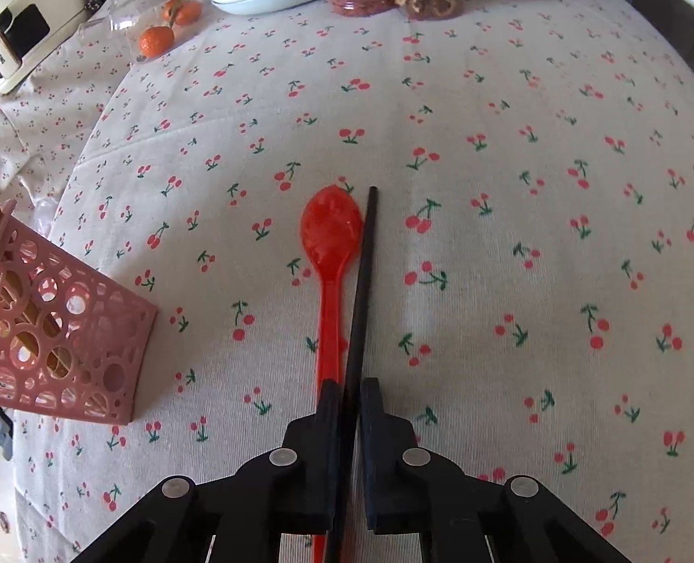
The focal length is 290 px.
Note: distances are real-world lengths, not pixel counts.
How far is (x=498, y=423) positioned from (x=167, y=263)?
0.583ft

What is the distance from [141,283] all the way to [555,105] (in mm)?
261

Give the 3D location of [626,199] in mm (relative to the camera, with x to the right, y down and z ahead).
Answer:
(138, -42, 126)

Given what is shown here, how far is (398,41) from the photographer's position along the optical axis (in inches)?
7.90

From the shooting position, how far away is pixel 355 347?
0.13 m

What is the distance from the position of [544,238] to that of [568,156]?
5.5cm

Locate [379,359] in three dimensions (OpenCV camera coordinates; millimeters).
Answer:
(12, 30, 129)

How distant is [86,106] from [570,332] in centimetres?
67.1

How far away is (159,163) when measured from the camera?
8.15 inches

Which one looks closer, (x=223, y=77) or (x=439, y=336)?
(x=439, y=336)

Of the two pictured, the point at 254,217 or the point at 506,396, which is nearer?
the point at 506,396

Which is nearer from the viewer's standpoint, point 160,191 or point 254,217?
point 254,217

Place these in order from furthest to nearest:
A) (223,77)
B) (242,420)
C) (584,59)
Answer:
(223,77) → (584,59) → (242,420)

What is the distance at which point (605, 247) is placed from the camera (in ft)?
0.40

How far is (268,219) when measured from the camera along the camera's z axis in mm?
165

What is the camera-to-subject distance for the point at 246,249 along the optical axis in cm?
16.2

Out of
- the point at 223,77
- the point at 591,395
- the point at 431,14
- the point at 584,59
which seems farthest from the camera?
the point at 223,77

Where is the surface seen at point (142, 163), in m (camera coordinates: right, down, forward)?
(-0.152, -0.090, 0.214)

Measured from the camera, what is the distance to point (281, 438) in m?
0.12

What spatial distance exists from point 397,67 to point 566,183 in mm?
127

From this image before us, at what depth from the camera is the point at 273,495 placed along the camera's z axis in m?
0.07

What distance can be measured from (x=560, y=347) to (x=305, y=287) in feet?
0.35

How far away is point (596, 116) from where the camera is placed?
146 mm
